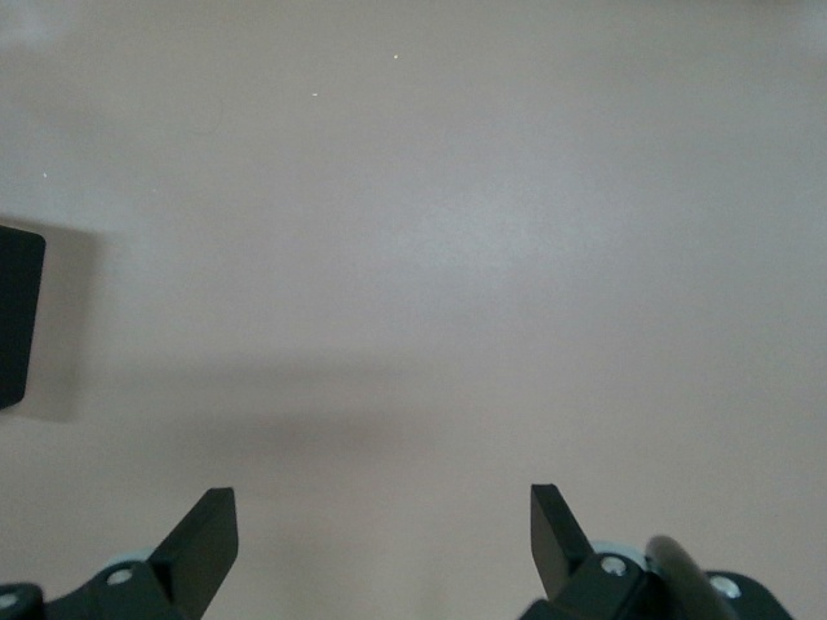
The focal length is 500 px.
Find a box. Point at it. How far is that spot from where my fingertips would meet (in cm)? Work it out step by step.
Where the fingertips would meet: pixel (383, 494), depth ~ 16.4 cm
Box: pixel (16, 317), depth ~ 60.4 cm
Forward = object depth - fingertip depth = 60.4 - 16.4 = 44.0 cm
Right of the fingertips ~ -47.8 cm
Down from the fingertips ~ -5.4 cm
Straight-line distance = sqrt(forward**2 + right**2 + down**2) = sqrt(44.0**2 + (-47.8)**2 + (-5.4)**2) = 65.2 cm
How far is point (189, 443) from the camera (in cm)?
65.8
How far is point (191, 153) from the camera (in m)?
0.640
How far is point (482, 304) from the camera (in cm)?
65.5
